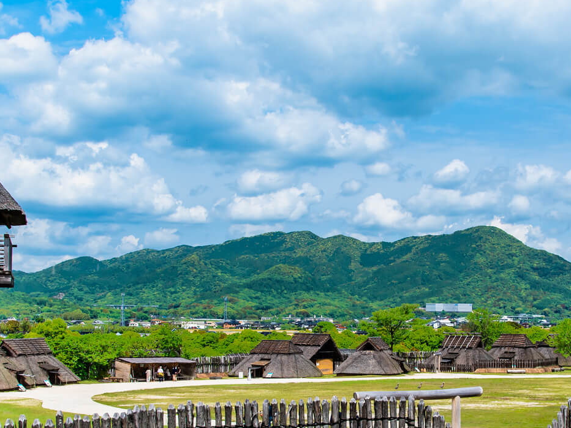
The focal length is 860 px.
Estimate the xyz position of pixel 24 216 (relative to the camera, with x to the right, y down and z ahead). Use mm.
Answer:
(-6467, 92, 21682)

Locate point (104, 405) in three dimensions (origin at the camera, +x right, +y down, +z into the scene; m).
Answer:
(-9.81, 10.45, 46.46)

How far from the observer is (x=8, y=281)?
20.0 m

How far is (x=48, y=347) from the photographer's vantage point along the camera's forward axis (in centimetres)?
6634

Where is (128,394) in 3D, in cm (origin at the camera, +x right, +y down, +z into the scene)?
(-992, 1152, 5433)

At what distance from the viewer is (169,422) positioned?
1490 centimetres

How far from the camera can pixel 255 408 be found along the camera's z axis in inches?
618

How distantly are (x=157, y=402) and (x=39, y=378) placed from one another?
60.4ft

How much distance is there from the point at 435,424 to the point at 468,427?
16.6 metres

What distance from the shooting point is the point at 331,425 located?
54.5 feet

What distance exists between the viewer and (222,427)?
15440 millimetres

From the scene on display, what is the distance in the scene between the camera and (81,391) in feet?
188

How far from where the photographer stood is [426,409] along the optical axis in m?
17.8

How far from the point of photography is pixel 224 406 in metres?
15.6
